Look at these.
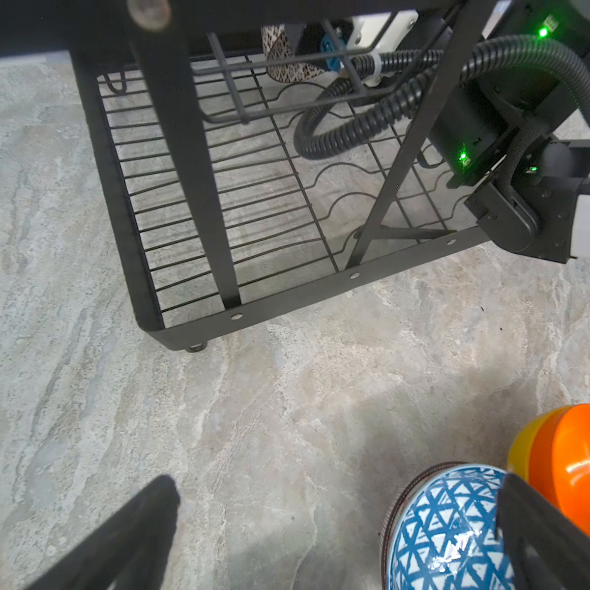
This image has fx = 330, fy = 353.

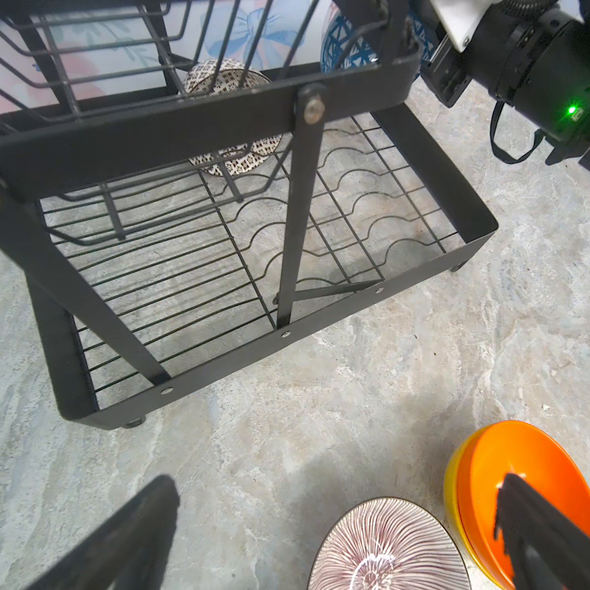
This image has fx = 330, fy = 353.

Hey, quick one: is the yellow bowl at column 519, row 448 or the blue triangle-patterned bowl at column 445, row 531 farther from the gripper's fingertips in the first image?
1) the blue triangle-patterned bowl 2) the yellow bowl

2

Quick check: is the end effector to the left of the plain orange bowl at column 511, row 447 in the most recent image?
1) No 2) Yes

2

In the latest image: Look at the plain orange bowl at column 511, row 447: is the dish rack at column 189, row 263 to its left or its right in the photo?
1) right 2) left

2

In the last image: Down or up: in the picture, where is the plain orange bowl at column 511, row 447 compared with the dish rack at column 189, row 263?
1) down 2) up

1

